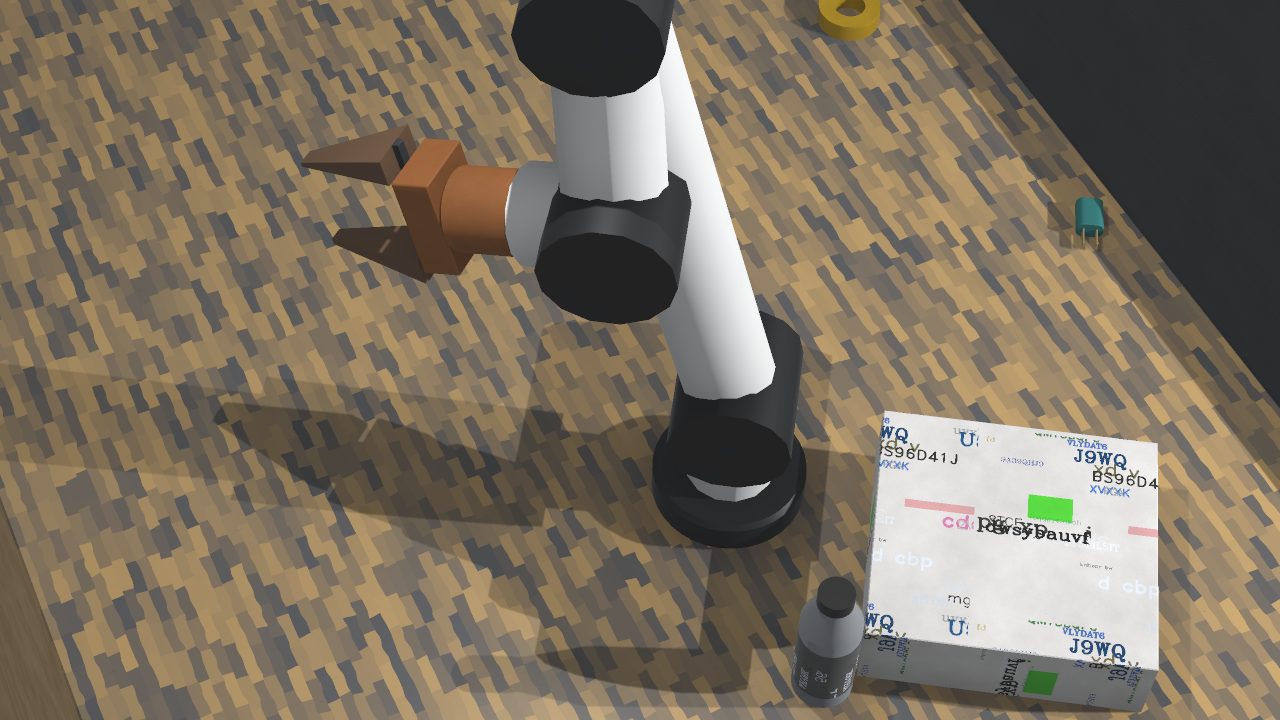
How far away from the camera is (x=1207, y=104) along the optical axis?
2.49 m

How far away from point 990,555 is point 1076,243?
16.44 inches

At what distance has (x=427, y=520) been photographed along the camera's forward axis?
192.3 cm

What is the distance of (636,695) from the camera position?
1826 millimetres

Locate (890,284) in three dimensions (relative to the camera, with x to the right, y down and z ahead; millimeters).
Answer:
(234, -70, 2087)

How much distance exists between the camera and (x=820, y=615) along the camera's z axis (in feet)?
5.69

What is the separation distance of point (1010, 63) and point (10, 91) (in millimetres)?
1290

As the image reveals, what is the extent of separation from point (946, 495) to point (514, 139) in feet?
1.95

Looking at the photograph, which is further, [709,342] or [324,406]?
[324,406]

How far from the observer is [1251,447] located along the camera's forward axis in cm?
198.5

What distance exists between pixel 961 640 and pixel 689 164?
466 mm

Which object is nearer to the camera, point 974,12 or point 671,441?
point 671,441

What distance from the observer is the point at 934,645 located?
1784mm

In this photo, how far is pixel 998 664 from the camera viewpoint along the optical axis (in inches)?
70.66

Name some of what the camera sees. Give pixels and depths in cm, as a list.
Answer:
- plug [1089, 218]: 211.5 cm
- box [1012, 562]: 182.5 cm

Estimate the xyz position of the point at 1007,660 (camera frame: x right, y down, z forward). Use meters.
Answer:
(0.294, 0.240, 1.788)

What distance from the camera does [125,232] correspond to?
2107 mm

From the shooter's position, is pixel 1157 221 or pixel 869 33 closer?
pixel 869 33
